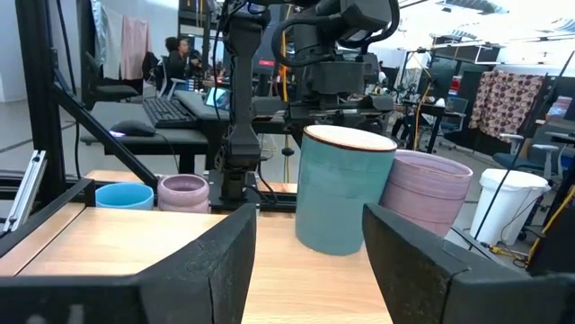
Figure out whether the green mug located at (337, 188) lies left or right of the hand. For the green mug located at (337, 188), it's right.
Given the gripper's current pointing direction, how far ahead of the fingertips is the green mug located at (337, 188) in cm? About 15.6 cm, forward only.
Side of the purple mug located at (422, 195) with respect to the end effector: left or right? Looks like right.
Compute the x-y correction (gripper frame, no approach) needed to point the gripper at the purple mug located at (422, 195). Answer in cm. The gripper should go 12.5 cm right and 7.4 cm down.
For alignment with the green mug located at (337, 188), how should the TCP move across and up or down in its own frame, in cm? To line the gripper up with the green mug located at (337, 188) in its own frame, it should move 4.0 cm right and 6.5 cm down.
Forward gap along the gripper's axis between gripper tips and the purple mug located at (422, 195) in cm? Something like 15.9 cm.
